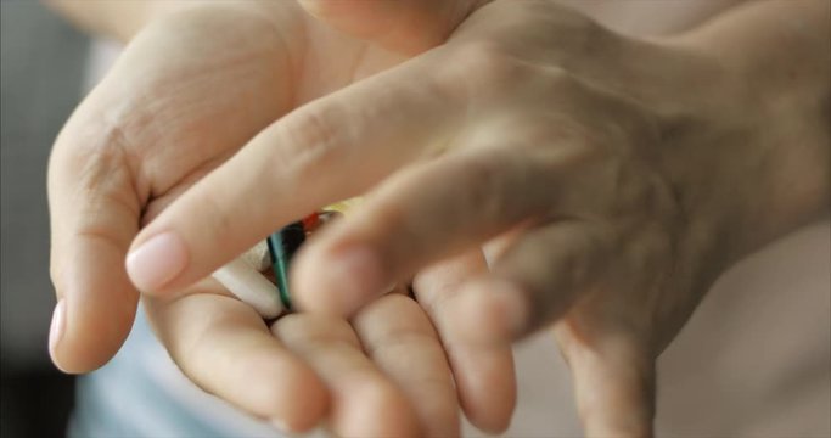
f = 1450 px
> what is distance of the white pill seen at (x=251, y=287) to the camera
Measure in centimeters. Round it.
Approximately 31 centimetres
